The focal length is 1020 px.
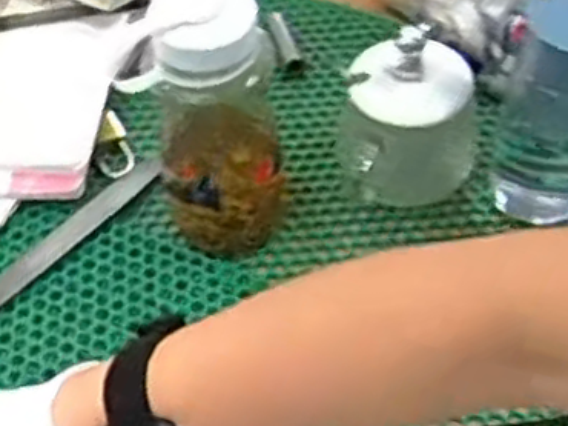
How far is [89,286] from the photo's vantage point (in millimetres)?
665

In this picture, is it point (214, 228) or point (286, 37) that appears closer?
point (214, 228)

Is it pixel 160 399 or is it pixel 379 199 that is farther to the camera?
pixel 379 199

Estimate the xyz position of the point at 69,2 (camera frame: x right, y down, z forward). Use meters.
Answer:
(-0.158, -0.155, 0.764)

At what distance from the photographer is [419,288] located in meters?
0.369

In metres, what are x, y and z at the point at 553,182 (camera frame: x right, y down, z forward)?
(0.181, -0.021, 0.693)

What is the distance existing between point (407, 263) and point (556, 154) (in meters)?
0.360

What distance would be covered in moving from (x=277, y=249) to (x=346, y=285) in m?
0.300

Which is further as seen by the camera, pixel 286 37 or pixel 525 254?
pixel 286 37

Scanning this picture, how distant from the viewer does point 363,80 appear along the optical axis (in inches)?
26.05

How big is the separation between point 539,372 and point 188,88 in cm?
28.5

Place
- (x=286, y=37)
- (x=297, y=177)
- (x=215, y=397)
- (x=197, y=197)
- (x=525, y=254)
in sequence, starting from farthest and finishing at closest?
(x=286, y=37) → (x=297, y=177) → (x=197, y=197) → (x=215, y=397) → (x=525, y=254)

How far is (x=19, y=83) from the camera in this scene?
29.22 inches

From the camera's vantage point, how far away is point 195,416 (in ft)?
1.358

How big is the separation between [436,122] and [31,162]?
0.279 m

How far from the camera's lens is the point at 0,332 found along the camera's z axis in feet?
2.114

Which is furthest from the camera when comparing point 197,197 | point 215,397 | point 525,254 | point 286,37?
point 286,37

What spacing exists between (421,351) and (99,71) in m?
0.438

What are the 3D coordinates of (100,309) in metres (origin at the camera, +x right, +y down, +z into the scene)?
(-0.117, 0.062, 0.653)

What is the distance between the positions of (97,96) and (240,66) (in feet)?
0.601

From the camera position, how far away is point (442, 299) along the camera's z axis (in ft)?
1.200

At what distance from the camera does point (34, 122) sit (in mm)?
725

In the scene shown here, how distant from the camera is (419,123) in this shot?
0.653 meters
